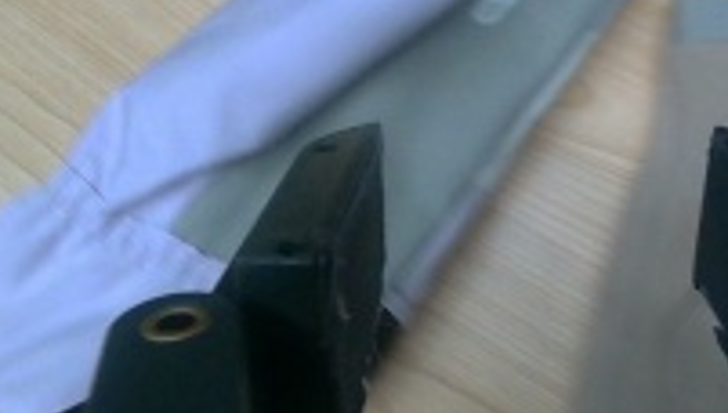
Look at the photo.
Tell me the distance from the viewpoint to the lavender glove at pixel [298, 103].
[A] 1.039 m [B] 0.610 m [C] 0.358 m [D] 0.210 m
[D]

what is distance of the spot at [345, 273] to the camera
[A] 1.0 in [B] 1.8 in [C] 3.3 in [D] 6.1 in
[C]

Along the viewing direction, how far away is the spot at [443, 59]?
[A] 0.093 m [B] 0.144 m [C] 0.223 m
[C]

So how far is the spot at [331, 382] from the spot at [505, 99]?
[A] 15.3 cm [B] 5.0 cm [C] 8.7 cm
[A]

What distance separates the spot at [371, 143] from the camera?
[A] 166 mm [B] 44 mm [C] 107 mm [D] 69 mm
[C]

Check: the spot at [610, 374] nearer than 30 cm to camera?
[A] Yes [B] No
[A]

